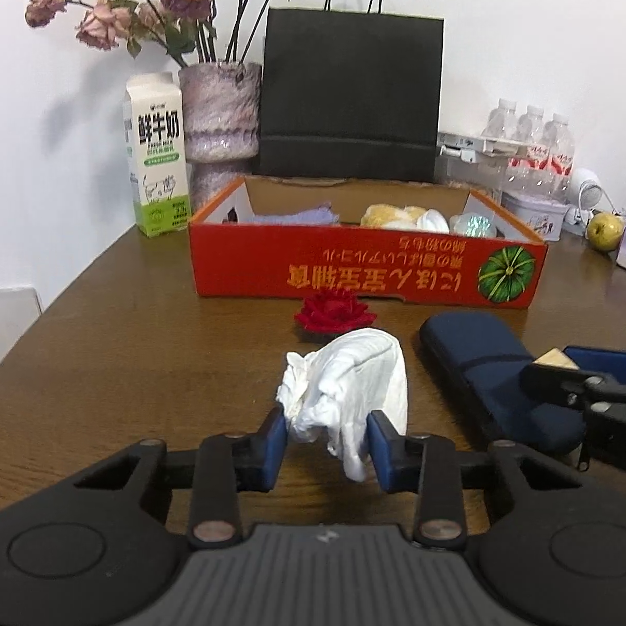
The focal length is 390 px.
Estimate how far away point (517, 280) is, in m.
0.325
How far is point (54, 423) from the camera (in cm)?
19.7
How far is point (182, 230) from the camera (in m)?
0.511
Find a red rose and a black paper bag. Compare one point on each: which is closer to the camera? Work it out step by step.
Red rose: at (332, 311), depth: about 26.8 cm
Black paper bag: at (350, 83), depth: about 45.5 cm
Comparison: 26.8 < 45.5
Closer to the camera: red rose
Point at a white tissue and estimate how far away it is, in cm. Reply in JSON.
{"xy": [329, 388], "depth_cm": 13.2}
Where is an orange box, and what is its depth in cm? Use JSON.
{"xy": [237, 259], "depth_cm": 31.7}
